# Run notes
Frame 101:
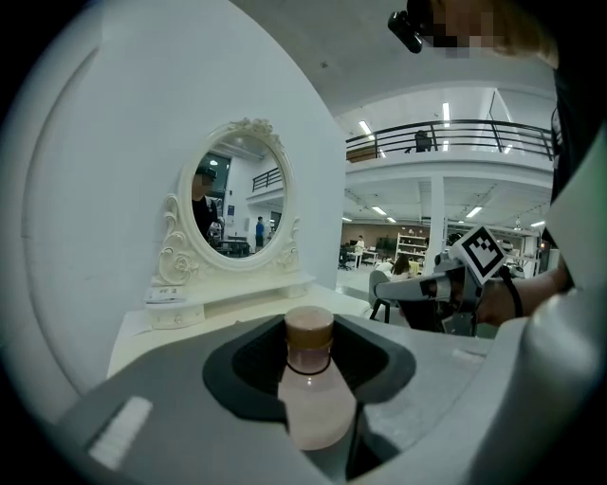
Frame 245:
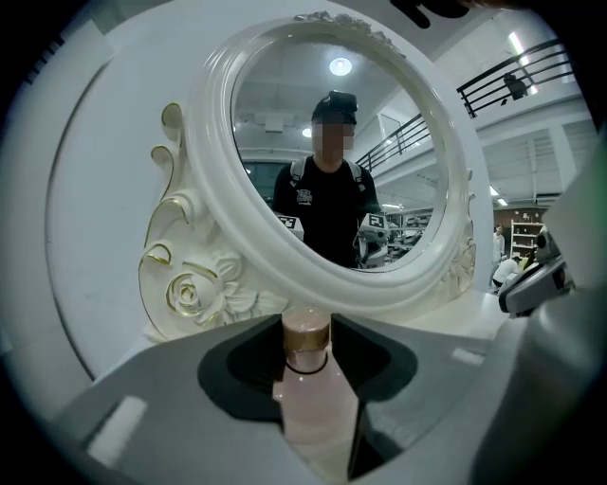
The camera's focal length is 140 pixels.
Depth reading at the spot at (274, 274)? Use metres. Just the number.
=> 0.13
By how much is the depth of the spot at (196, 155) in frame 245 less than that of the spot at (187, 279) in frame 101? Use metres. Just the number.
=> 0.32
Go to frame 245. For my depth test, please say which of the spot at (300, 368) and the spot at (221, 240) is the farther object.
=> spot at (221, 240)
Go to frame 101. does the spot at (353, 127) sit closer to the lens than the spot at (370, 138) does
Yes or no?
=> no
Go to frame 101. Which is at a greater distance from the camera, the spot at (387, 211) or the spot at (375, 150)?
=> spot at (387, 211)
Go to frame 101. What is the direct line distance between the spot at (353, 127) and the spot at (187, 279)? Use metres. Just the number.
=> 5.49
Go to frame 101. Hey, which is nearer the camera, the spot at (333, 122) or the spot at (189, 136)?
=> spot at (189, 136)
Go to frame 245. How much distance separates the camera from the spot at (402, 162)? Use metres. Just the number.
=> 2.64
